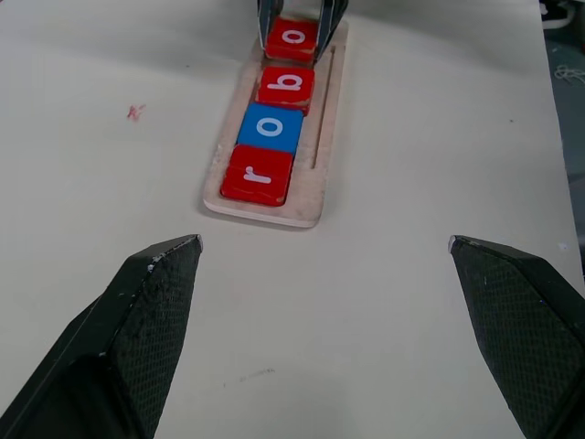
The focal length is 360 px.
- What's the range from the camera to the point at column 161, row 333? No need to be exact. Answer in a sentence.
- It's 0.07 m away.
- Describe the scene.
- A light wooden tray holding a row of lettered tiles sits on a white tabletop. Two dark gripper fingers frame the near edge of the view, and another dark gripper is at the tile at the far end of the tray. The table has a few small marks on it.
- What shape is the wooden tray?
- It is a long rectangle with rounded corners.
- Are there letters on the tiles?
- Yes, each tile has a white letter on it.
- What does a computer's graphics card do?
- It processes and renders the images shown on the screen.
